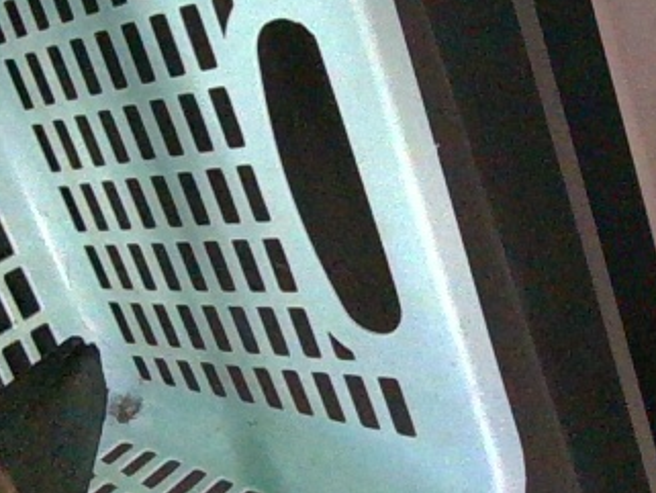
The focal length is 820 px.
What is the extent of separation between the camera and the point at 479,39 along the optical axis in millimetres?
544

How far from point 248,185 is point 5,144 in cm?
12.5

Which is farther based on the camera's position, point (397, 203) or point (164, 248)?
point (164, 248)

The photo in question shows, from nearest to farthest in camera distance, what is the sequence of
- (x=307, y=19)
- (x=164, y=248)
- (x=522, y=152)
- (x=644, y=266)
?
(x=307, y=19) → (x=164, y=248) → (x=522, y=152) → (x=644, y=266)

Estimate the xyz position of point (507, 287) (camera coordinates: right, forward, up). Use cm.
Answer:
(14.0, 63.6, -3.1)

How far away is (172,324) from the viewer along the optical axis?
0.342m

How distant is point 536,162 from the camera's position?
57.0 centimetres

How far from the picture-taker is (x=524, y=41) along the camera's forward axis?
527mm

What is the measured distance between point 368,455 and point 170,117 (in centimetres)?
14.1

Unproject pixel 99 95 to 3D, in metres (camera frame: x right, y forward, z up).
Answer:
(-0.084, 0.301, 0.056)

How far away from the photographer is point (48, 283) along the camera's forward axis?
359mm

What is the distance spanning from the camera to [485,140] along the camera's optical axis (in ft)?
1.913

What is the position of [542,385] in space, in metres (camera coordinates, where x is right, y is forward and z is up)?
(0.177, 0.676, -0.114)

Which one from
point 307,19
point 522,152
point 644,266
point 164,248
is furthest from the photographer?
point 644,266

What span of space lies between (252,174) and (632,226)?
480 mm

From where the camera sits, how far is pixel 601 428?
26.60 inches

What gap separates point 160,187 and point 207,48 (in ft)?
0.218

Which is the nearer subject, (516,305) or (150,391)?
(150,391)

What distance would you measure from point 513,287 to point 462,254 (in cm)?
39.0

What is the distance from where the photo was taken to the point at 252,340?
1.042 ft

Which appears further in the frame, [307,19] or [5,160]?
[5,160]

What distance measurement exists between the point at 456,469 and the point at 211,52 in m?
0.161

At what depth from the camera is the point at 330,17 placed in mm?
229
